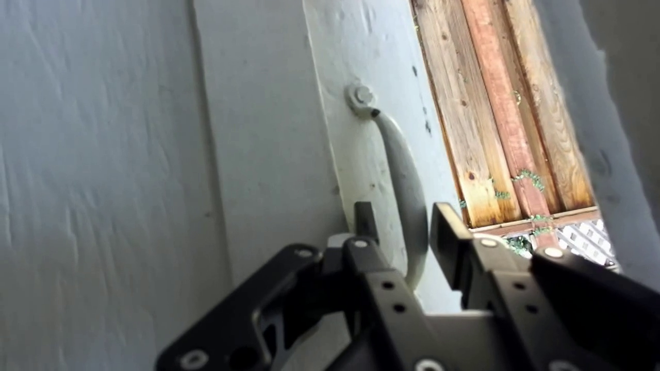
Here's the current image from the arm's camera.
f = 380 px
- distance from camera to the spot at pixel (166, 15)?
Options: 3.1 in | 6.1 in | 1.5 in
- 6.1 in
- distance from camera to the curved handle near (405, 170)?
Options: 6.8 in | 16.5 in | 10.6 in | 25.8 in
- 6.8 in
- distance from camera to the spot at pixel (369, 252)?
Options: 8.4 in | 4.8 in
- 4.8 in
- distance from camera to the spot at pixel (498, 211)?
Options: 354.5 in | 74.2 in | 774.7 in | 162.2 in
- 74.2 in
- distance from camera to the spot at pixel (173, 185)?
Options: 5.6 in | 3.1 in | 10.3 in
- 5.6 in
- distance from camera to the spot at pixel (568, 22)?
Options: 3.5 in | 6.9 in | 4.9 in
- 4.9 in
